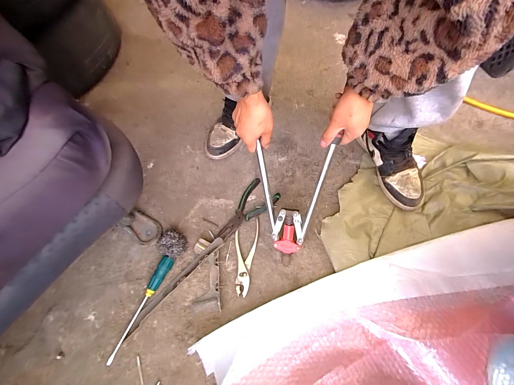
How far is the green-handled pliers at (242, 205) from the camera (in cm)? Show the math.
Opposite edges: (215, 238), (279, 194)
True size across the line of sight ~ 20.0 cm
Apparent size = sqrt((279 - 215)**2 + (238 - 194)**2) = 78 px
Focal length ~ 240 px
Distance from the camera = focal length * true size / apparent size = 240 * 20.0 / 78 = 61.5 cm
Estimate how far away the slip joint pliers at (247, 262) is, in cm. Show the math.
Opposite edges: (255, 217), (248, 290)
True size across the line of sight ~ 17.5 cm
Apparent size = sqrt((255 - 248)**2 + (290 - 217)**2) = 73 px
Distance from the camera = focal length * true size / apparent size = 240 * 17.5 / 73 = 57.5 cm
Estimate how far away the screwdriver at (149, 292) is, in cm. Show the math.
Opposite edges: (170, 256), (105, 364)
True size across the line of sight ~ 27.8 cm
Apparent size = sqrt((170 - 105)**2 + (364 - 256)**2) = 126 px
Distance from the camera = focal length * true size / apparent size = 240 * 27.8 / 126 = 53.0 cm
